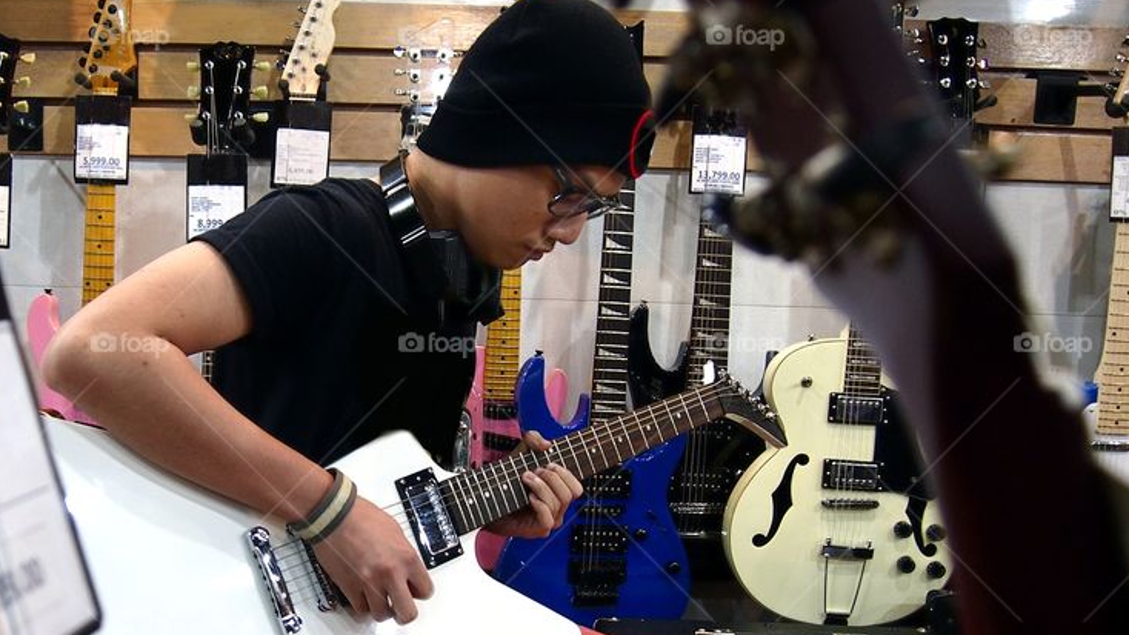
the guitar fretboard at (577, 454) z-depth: 1.9 metres
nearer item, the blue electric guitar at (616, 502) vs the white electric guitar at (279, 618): the white electric guitar
